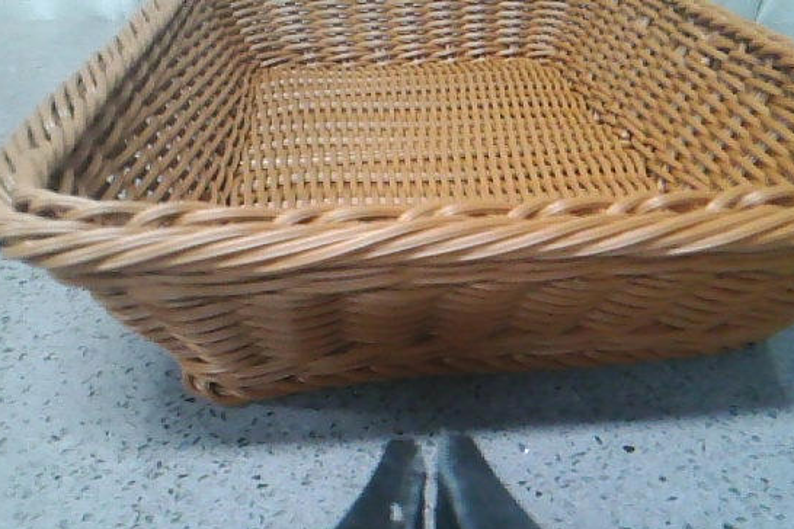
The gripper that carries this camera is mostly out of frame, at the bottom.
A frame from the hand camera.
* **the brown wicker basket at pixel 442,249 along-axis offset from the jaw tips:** 46 millimeters.
